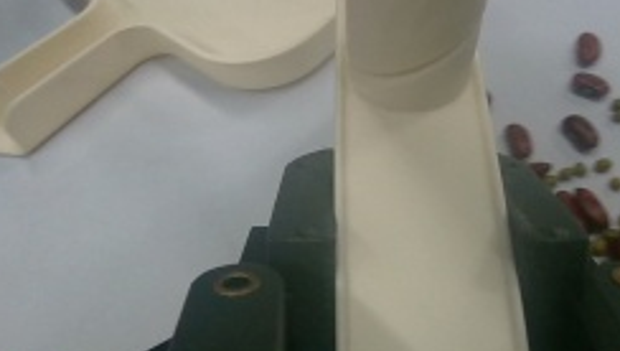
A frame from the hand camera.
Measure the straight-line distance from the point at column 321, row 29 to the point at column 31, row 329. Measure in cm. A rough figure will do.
~15 cm

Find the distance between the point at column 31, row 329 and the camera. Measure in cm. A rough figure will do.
About 19 cm.

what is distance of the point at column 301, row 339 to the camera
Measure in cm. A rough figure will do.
Close to 8 cm.

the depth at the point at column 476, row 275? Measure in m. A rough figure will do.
Estimated at 0.08 m.

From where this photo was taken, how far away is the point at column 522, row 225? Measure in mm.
78 mm from the camera.

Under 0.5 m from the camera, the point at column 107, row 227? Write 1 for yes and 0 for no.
1

